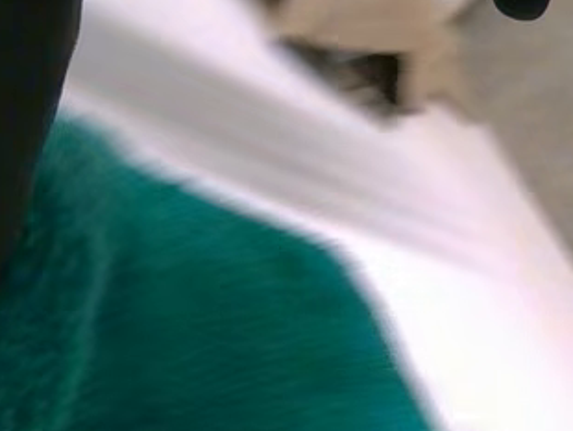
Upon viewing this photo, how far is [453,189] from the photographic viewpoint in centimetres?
58.3

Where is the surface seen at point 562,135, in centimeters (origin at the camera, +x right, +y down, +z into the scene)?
(28.6, -8.3, 73.2)

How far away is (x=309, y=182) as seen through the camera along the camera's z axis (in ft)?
1.378

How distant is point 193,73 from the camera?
418 millimetres

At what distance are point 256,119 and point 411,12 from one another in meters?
0.234

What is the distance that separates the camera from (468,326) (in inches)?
16.75

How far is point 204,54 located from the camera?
0.441 m

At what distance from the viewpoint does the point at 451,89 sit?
2.643 feet

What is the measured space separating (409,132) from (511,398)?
0.884 ft

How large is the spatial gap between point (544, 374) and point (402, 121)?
9.89 inches

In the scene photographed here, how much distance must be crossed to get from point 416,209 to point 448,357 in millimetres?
137

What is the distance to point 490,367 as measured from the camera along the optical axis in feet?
1.345

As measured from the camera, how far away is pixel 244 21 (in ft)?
1.680

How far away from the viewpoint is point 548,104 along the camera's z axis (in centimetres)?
75.6

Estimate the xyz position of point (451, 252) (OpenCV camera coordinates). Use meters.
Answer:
(0.113, 0.025, 0.487)

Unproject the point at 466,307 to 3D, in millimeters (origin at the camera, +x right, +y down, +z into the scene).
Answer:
(112, 57, 442)
